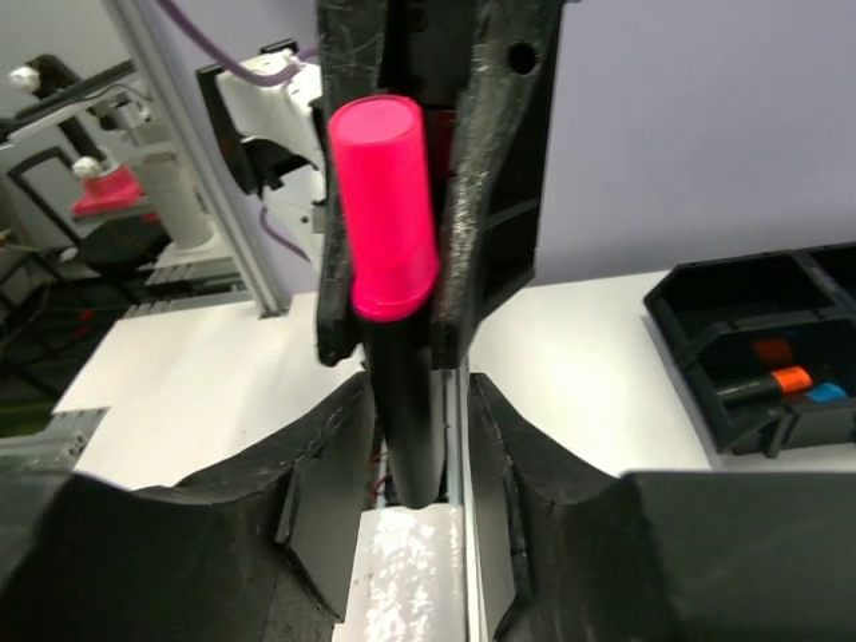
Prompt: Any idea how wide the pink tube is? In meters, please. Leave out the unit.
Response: 0.015

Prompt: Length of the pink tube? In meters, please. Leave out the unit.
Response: 0.040

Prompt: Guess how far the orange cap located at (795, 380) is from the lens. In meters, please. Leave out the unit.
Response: 0.562

